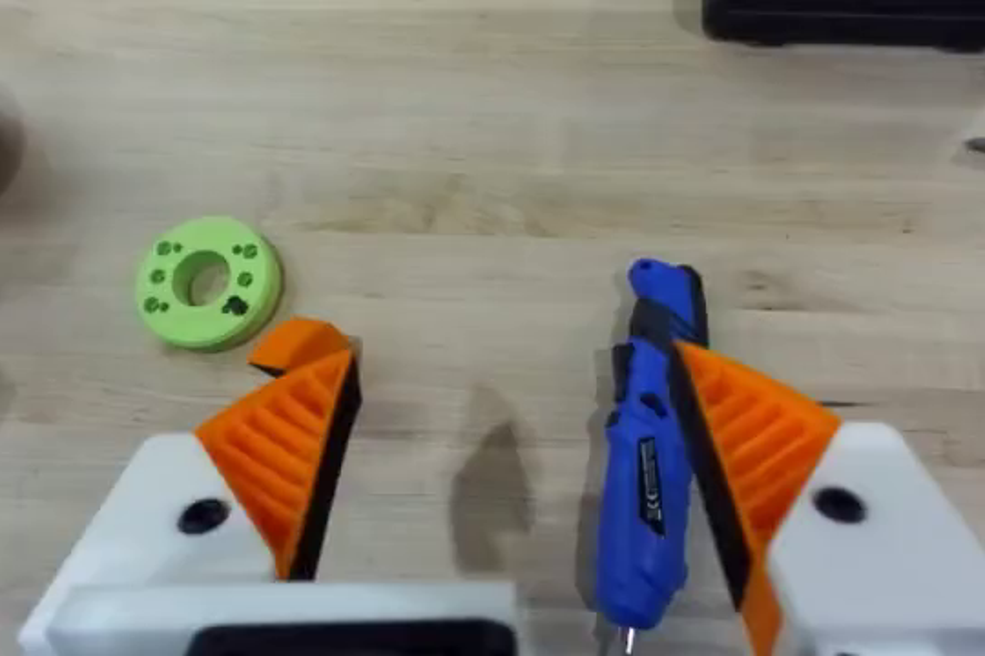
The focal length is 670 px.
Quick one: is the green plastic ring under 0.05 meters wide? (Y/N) N
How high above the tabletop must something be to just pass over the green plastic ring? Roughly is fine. About 0.02 meters
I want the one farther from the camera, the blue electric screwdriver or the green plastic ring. The green plastic ring
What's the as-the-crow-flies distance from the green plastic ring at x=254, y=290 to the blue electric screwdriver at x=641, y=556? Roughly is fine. About 0.28 meters
